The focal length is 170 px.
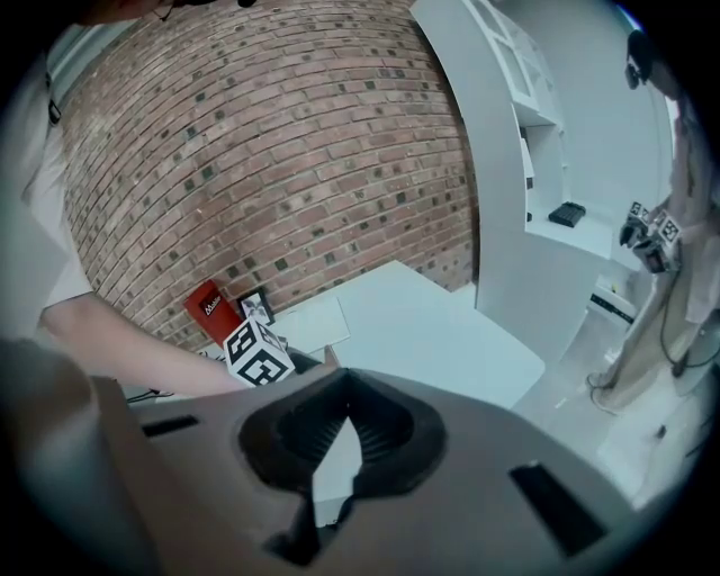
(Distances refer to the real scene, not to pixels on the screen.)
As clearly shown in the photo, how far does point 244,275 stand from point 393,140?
0.76 meters

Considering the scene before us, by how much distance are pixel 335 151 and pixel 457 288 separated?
960 millimetres

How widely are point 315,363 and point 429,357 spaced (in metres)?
0.23

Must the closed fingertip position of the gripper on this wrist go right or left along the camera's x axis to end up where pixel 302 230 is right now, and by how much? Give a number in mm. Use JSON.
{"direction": "left", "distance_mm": 178}

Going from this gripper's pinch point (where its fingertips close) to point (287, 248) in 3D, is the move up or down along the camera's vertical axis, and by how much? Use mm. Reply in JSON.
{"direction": "up", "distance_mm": 194}

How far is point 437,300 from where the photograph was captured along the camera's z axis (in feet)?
1.38

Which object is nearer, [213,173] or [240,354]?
[240,354]

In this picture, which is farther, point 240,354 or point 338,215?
point 338,215

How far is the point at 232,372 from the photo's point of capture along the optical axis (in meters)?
0.17

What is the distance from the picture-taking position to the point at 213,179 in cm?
40.5

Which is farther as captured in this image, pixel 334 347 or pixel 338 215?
pixel 338 215

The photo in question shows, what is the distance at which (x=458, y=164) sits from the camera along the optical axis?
0.62 m

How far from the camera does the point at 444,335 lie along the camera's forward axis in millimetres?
328

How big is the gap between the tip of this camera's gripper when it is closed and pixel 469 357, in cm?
28.4

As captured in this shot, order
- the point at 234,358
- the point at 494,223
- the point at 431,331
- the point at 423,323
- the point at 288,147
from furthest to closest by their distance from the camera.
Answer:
1. the point at 494,223
2. the point at 288,147
3. the point at 423,323
4. the point at 431,331
5. the point at 234,358

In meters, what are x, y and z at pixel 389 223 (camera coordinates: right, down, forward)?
(0.143, -0.258, 0.656)

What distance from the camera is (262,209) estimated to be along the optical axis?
19.80 inches

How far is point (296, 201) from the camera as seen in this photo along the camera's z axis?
0.53m

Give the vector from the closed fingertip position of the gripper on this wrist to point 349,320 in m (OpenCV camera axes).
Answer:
(-0.008, 0.041, 0.373)

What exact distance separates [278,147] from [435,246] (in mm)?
770

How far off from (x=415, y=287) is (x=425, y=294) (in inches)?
1.91

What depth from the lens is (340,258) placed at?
0.66m

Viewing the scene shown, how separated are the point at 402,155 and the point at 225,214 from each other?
26.65 inches

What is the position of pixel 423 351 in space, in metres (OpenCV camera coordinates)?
(0.139, 0.129, 0.316)

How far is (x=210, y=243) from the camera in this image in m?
0.49

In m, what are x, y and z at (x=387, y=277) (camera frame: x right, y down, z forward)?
(0.119, -0.036, 0.603)

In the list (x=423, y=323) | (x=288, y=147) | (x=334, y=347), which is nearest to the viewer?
(x=423, y=323)
